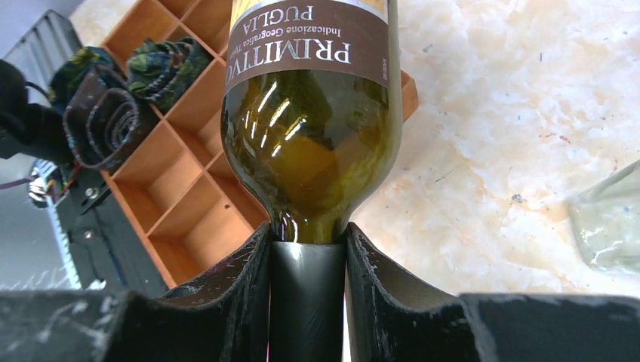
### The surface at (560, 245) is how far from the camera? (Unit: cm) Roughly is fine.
The depth is 23 centimeters.

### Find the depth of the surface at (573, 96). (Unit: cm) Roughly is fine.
Approximately 25 centimeters.

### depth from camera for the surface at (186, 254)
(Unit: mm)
Estimated at 321 millimeters.

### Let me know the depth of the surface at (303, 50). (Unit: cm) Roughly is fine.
It's 10 centimeters away.

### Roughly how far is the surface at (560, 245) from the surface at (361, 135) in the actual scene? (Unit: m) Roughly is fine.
0.21 meters or so.

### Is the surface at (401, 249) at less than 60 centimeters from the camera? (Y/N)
Y.

